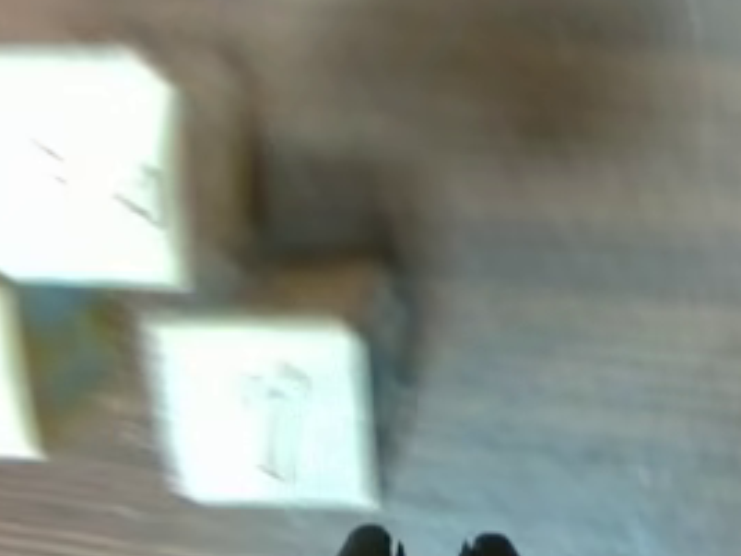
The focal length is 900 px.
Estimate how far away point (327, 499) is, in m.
0.123
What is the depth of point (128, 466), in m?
0.162
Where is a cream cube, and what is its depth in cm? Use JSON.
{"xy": [103, 156], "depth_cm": 11.3}
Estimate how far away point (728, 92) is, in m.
0.131
